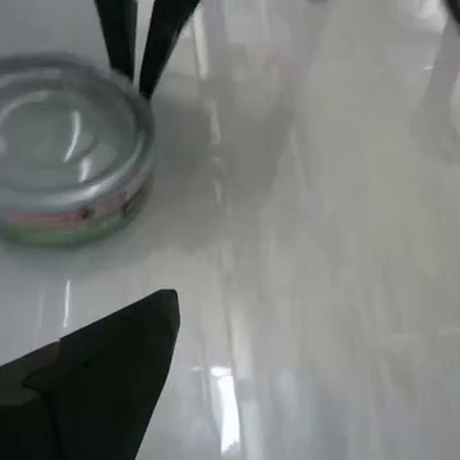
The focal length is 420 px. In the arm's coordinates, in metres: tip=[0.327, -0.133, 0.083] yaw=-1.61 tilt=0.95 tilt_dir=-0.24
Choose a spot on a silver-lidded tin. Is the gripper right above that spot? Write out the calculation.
Silver-lidded tin: pixel (41, 152)
Where the gripper would land: (262, 381)
Error right in the picture ≈ -0.103 m
Error up in the picture ≈ 0.076 m
Picture right, in the arm's axes = (cos(yaw), sin(yaw)) = (cos(-1.61), sin(-1.61)) = (-0.039, -0.999)
Picture up, in the arm's axes = (-sin(yaw), cos(yaw)) = (0.999, -0.039)
Move = error right × picture right + error up × picture up = -0.103 × (-0.039, -0.999) + 0.076 × (0.999, -0.039) = (0.080, 0.100) m
Target = tip + move = (0.327, -0.133) + (0.080, 0.100) = (0.407, -0.033) m
Length of the move = √(0.080² + 0.100²) = 0.128 m
Lined up (within 0.02 m)? 0.128 ≥ 0.02, so no
